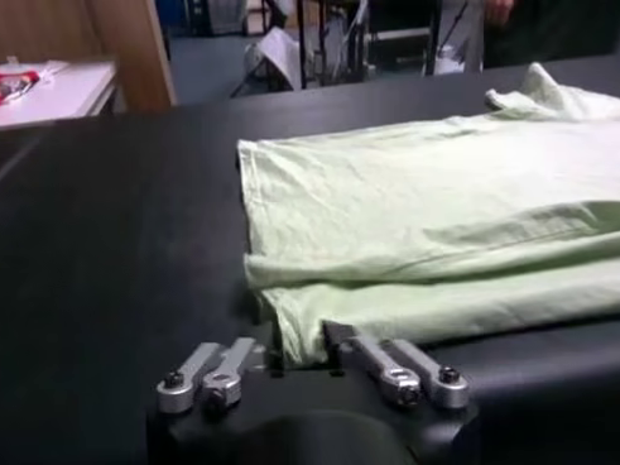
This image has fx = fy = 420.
Looking through the camera, the spot at 59,76 is about 0.903 m away.
Looking through the camera, the spot at 207,39 is about 5.748 m away.
Looking through the camera, the spot at 328,248 is about 0.318 m away.
